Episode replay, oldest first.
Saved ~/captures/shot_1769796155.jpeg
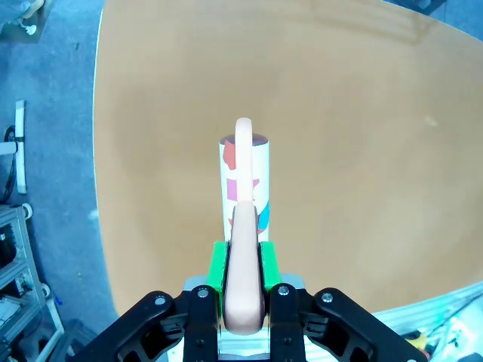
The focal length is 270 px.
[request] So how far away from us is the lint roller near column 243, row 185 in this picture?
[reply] About 16.6 centimeters
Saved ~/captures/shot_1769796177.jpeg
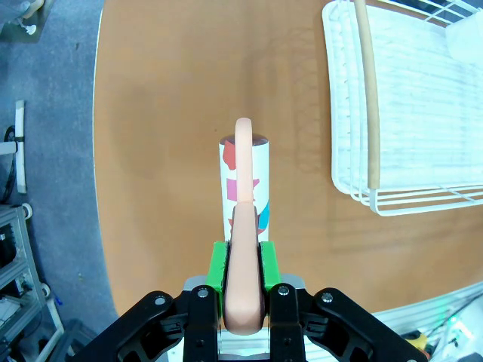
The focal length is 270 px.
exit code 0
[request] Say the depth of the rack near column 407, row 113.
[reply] About 39.9 centimeters
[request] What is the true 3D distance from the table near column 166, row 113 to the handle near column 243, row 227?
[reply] About 28.6 centimeters
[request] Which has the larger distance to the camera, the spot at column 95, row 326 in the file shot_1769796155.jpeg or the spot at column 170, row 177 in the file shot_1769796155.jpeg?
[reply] The spot at column 95, row 326 in the file shot_1769796155.jpeg
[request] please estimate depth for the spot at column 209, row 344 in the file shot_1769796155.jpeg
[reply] About 7.8 centimeters
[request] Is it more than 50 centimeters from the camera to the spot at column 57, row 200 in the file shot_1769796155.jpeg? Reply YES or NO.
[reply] YES
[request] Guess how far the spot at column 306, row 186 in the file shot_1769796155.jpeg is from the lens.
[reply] About 41.2 centimeters
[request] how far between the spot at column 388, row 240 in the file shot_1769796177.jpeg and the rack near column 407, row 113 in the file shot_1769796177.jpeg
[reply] About 22.6 centimeters
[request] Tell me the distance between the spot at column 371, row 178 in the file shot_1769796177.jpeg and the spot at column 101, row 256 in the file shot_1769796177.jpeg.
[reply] About 131.4 centimeters
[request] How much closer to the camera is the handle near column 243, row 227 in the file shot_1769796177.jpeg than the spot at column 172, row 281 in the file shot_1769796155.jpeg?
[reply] 26.8 centimeters
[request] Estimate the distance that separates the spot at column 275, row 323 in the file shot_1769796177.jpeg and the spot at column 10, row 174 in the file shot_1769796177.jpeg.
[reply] About 161.3 centimeters
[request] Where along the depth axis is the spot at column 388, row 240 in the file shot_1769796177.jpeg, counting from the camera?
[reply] About 43.2 centimeters
